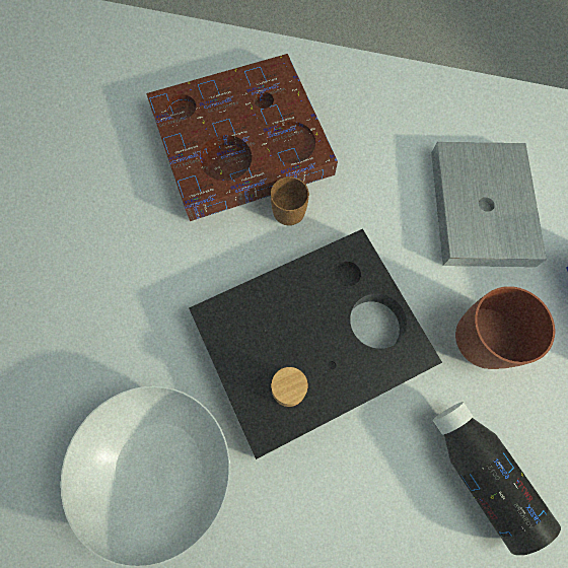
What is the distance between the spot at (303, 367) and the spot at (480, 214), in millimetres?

231

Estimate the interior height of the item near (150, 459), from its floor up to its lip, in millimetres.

41

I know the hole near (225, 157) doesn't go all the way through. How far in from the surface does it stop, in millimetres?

17

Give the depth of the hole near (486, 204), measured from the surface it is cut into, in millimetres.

8

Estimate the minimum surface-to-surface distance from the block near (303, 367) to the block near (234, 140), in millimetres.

77

